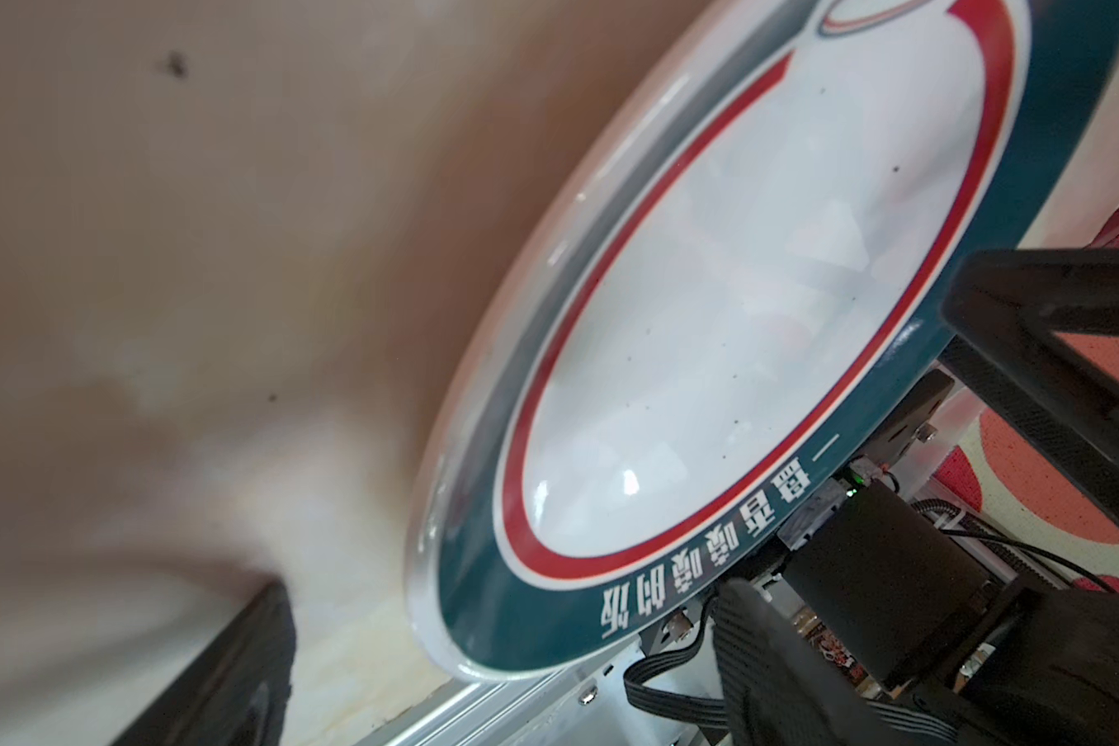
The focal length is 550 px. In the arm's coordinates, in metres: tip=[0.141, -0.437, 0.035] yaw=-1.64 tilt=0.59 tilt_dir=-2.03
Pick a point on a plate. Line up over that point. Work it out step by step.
Plate: at (847, 139)
Where the gripper would land: (477, 565)
Offset right in the image ≈ 0.080 m
Offset up in the image ≈ 0.057 m
Image right, in the arm's axes = (cos(yaw), sin(yaw)) = (cos(-1.64), sin(-1.64)) = (-0.069, -0.998)
Image up, in the arm's axes = (-sin(yaw), cos(yaw)) = (0.998, -0.069)
Move = offset right · image right + offset up · image up = 0.080 · (-0.069, -0.998) + 0.057 · (0.998, -0.069) = (0.051, -0.084) m
Goal = tip + move = (0.141, -0.437) + (0.051, -0.084) = (0.192, -0.521) m
Distance to move = √(0.051² + (-0.084)²) = 0.098 m
Lined up before moving (within 0.02 m)? 0.098 ≥ 0.02, so no
